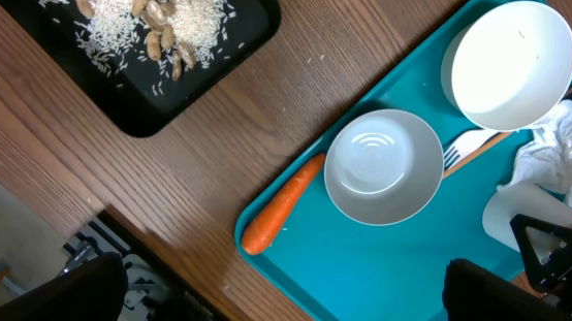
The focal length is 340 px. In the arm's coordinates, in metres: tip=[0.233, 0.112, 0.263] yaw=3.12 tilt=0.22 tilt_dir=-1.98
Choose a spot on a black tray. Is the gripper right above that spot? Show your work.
Black tray: at (141, 110)
Going straight down, the gripper lands at: (263, 120)
Gap right in the image ≈ -0.125 m
Gap up in the image ≈ 0.009 m
Image right, in the arm's axes = (cos(yaw), sin(yaw)) = (cos(3.12), sin(3.12)) = (-1.000, 0.022)
Image up, in the arm's axes = (-sin(yaw), cos(yaw)) = (-0.022, -1.000)
Move = gap right × image right + gap up × image up = -0.125 × (-1.000, 0.022) + 0.009 × (-0.022, -1.000) = (0.125, -0.012) m
New position = tip + move = (0.233, 0.112) + (0.125, -0.012) = (0.358, 0.100) m
Length of the move = √(0.125² + (-0.012)²) = 0.126 m
Lined up (within 0.02 m)? 0.126 ≥ 0.02, so no
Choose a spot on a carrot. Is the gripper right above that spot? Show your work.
Carrot: at (260, 233)
Going straight down, the gripper lands at: (263, 120)
Gap right in the image ≈ -0.004 m
Gap up in the image ≈ -0.118 m
Image right, in the arm's axes = (cos(yaw), sin(yaw)) = (cos(3.12), sin(3.12)) = (-1.000, 0.022)
Image up, in the arm's axes = (-sin(yaw), cos(yaw)) = (-0.022, -1.000)
Move = gap right × image right + gap up × image up = -0.004 × (-1.000, 0.022) + (-0.118) × (-0.022, -1.000) = (0.007, 0.118) m
New position = tip + move = (0.233, 0.112) + (0.007, 0.118) = (0.240, 0.230) m
Length of the move = √(0.007² + 0.118²) = 0.118 m
Lined up (within 0.02 m)? 0.118 ≥ 0.02, so no
